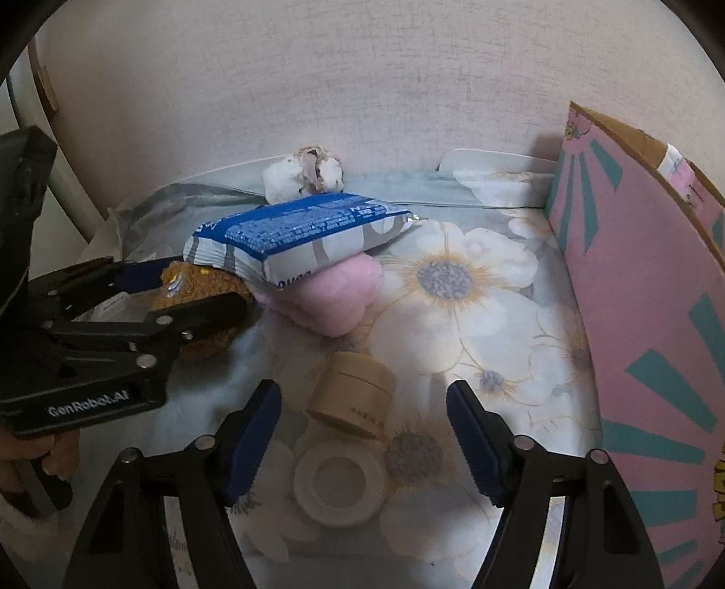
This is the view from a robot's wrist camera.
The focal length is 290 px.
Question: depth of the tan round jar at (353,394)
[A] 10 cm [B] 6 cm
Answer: A

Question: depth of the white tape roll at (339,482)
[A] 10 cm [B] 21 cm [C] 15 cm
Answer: A

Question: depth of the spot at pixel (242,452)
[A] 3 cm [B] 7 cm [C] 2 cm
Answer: B

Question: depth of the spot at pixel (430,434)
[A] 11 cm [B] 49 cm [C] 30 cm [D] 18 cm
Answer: A

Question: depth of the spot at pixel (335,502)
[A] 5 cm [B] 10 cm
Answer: B

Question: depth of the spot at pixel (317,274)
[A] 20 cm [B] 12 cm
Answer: B

